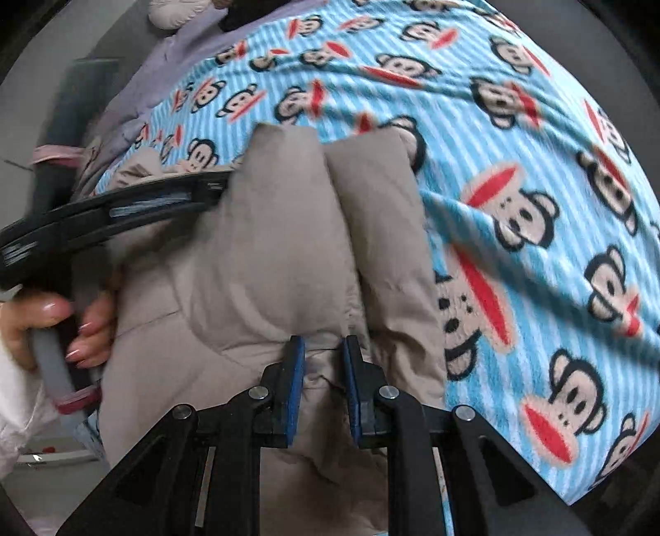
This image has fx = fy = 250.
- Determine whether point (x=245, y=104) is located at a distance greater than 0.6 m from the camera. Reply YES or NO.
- NO.
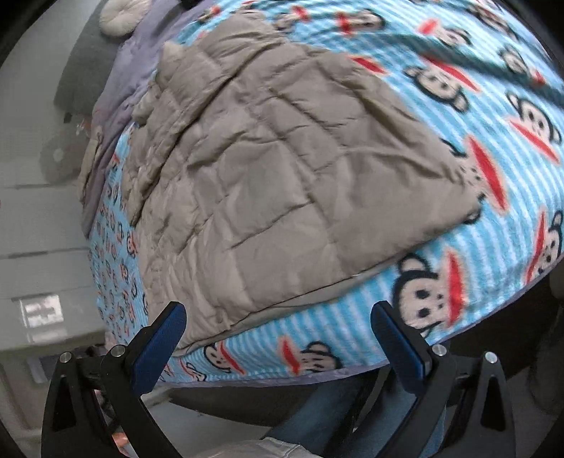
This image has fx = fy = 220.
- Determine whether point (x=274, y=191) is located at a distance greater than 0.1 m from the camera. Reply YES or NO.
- YES.
